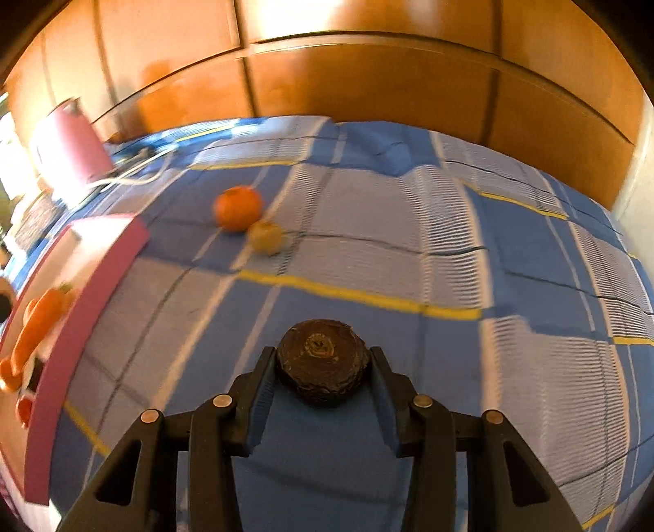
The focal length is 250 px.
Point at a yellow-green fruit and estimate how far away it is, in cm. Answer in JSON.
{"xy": [266, 237], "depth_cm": 16.8}
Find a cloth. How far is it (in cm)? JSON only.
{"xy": [409, 229], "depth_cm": 18.4}
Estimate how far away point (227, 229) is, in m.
0.19
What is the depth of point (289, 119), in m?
0.32
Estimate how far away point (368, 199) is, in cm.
21.1
